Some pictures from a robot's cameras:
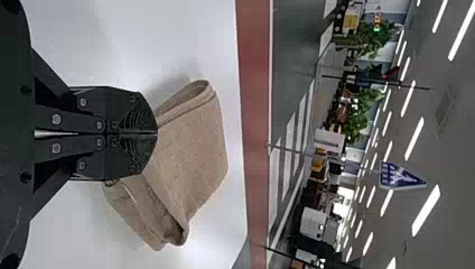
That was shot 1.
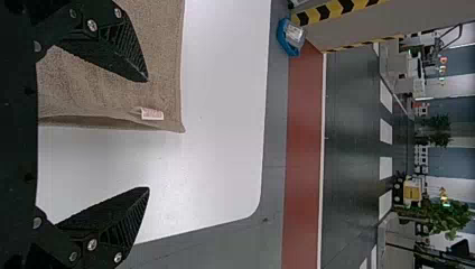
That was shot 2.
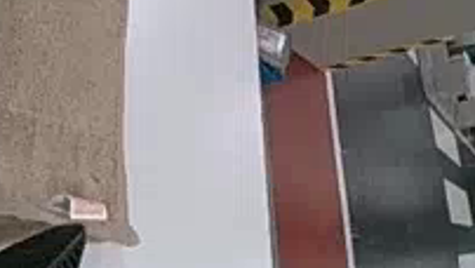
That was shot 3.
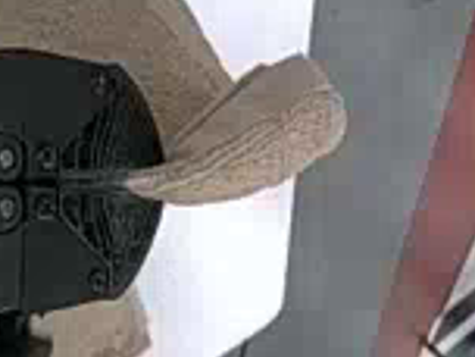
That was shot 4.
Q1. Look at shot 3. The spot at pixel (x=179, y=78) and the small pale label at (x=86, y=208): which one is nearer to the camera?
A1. the small pale label at (x=86, y=208)

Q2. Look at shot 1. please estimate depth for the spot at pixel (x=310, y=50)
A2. 538 centimeters

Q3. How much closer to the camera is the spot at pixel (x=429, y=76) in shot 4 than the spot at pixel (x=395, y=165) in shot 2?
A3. 555 centimeters

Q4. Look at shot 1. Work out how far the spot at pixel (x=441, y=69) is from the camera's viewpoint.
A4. 539 centimeters

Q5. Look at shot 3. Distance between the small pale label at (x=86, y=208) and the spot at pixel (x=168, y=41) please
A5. 20 centimeters

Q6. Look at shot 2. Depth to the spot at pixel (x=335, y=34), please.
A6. 241 centimeters

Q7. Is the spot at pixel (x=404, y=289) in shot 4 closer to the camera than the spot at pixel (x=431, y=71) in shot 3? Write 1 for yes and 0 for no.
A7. 1

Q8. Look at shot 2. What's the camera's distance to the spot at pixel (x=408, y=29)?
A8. 223 centimeters

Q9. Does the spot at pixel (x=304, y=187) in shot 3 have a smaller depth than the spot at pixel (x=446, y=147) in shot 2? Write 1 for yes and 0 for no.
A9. 1

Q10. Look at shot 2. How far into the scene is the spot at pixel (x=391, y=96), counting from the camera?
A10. 749 centimeters

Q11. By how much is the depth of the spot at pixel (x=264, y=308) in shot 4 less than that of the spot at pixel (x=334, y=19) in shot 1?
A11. 688 centimeters

